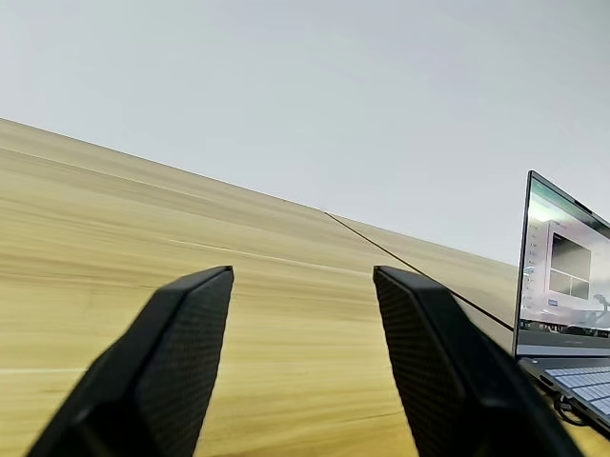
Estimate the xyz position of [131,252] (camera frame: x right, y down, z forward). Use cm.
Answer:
(-15.1, 0.7, 25.3)

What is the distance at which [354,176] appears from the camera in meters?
0.652

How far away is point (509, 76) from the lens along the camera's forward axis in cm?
66.2

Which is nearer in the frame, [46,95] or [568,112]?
[46,95]

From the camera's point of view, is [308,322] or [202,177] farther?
[202,177]

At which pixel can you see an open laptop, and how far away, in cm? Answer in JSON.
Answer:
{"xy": [567, 306], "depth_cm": 36.2}

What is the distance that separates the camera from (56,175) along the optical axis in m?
0.343

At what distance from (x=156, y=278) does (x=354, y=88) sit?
53.5 centimetres

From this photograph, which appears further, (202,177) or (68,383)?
(202,177)

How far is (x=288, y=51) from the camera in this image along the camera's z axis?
52.9 cm

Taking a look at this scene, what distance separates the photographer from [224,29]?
19.47 inches

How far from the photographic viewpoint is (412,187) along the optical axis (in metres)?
0.700

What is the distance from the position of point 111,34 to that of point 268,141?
294 mm

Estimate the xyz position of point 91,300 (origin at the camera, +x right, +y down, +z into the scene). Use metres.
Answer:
(-0.137, 0.036, 0.188)

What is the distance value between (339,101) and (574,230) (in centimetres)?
44.1

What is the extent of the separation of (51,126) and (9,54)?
0.115 m

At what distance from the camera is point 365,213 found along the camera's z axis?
696 millimetres

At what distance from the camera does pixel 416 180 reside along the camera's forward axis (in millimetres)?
697
